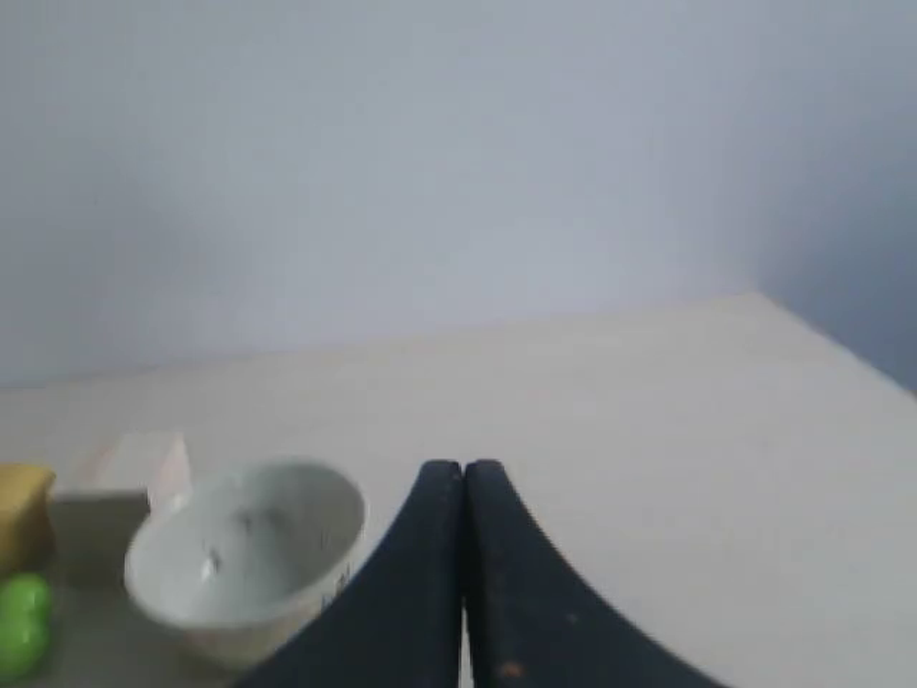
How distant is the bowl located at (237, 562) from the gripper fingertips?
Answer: 34.7 cm from the fingertips.
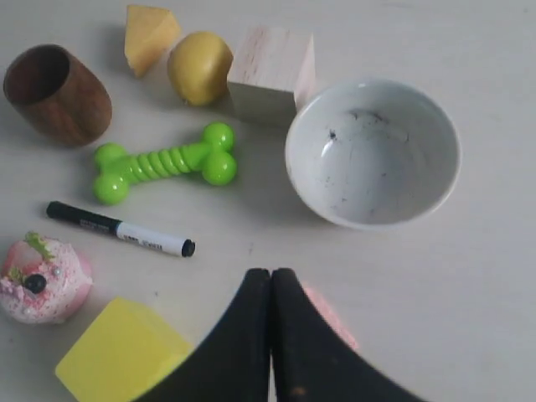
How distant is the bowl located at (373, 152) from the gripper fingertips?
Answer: 26.4 cm from the fingertips.
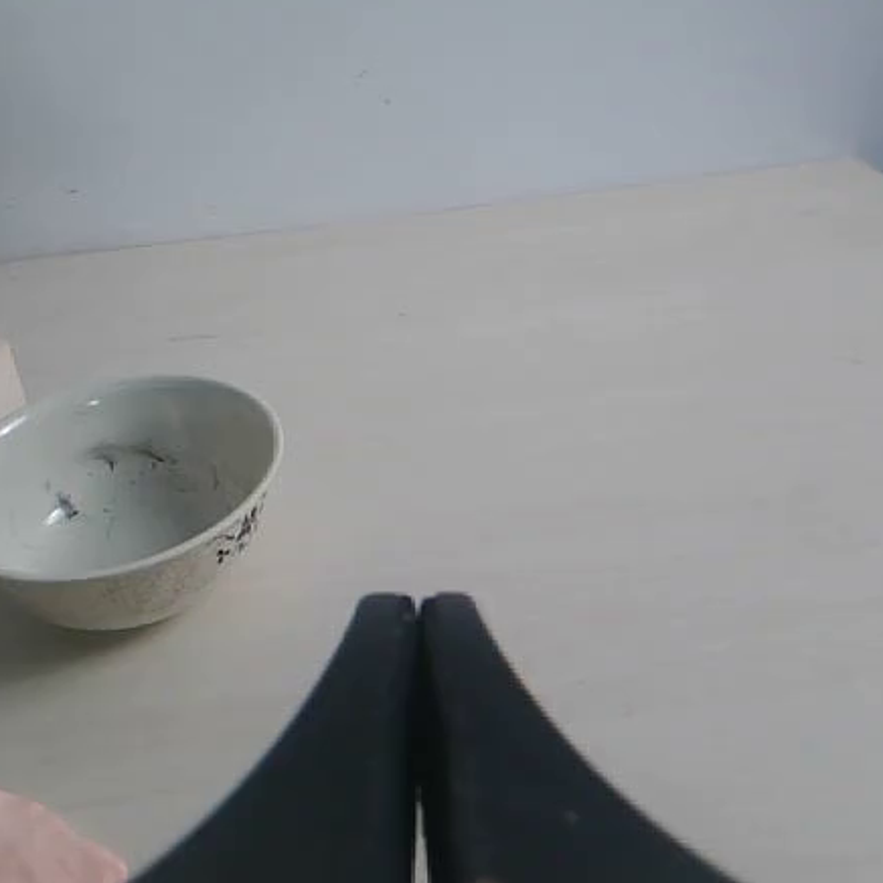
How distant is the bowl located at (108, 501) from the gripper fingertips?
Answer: 32.8 cm from the fingertips.
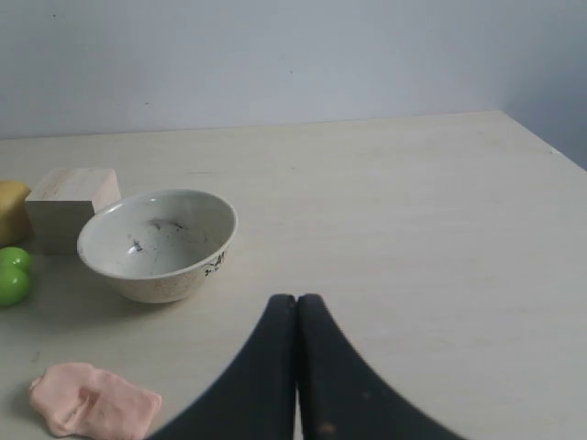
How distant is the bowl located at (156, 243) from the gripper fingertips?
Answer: 32.7 cm from the fingertips.
